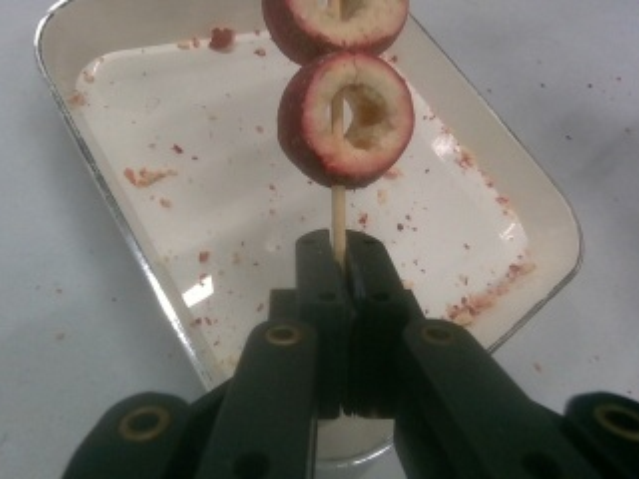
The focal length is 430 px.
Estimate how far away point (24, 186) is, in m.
0.113
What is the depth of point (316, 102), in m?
0.077
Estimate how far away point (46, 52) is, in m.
0.116
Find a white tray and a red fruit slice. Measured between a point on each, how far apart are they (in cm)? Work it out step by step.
White tray: pixel (168, 104), depth ≈ 13.8 cm
Red fruit slice: pixel (348, 162), depth ≈ 8.0 cm
Offset in the image plane ≈ 5.8 cm
Depth offset = 13.8 − 8.0 = 5.8 cm
Distance = √(offset in the image plane² + depth offset²) = √(5.8² + 5.8²) = 8.2 cm
